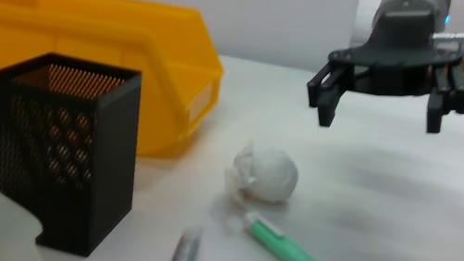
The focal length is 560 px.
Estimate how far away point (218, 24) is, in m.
0.944
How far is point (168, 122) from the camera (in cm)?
48.8
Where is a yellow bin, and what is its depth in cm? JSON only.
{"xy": [18, 24], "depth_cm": 48.6}
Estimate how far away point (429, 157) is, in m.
0.605
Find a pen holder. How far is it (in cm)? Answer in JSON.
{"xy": [62, 113], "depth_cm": 33.2}
